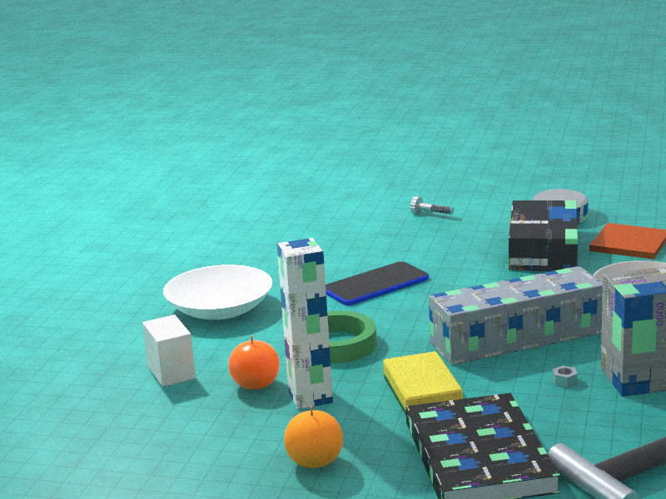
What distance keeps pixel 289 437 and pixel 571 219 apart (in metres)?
0.678

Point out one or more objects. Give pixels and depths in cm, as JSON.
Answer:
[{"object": "nut", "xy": [564, 376], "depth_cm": 147.0}, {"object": "box", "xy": [515, 314], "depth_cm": 154.4}]

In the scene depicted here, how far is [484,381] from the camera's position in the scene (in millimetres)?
1498

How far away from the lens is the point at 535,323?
5.112ft

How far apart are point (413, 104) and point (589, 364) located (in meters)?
1.185

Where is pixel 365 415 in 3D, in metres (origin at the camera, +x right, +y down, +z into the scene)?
(0.037, 0.188, 1.440)

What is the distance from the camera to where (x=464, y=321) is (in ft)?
4.999

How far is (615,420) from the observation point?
4.588 ft

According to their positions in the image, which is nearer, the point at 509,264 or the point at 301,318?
the point at 301,318

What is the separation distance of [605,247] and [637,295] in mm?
436

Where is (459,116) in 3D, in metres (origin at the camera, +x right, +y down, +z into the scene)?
(0.251, -0.264, 2.518)

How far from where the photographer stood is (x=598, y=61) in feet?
9.372

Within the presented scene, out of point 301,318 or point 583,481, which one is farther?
point 301,318

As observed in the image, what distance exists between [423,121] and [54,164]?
71.2cm

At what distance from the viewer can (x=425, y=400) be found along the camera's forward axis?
4.676 ft

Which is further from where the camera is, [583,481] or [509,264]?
[509,264]

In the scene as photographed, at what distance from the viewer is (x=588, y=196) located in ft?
6.740

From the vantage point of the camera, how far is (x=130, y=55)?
10.408ft
